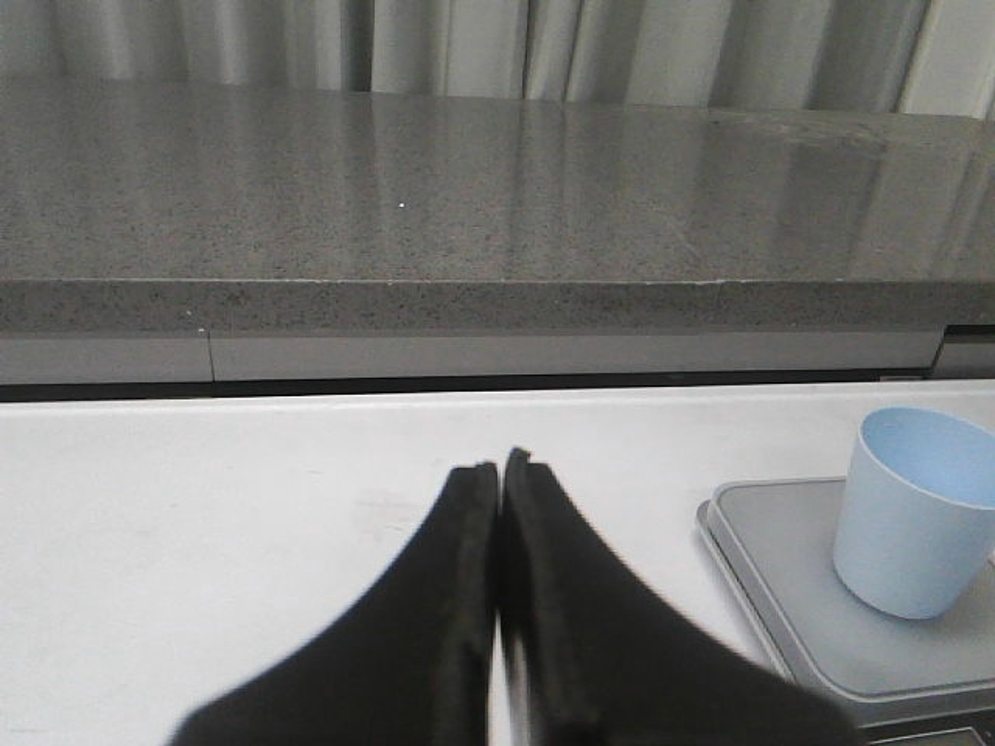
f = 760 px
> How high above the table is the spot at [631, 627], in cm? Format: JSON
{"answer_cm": 26.8}
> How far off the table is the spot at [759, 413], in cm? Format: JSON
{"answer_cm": 0.0}
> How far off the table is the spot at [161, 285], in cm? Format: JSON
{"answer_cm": 9.2}
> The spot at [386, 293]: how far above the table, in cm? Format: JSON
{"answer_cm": 8.7}
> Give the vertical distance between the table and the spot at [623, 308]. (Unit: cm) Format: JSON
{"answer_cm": 7.4}
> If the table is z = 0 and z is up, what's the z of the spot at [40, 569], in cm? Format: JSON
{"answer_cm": 0.0}
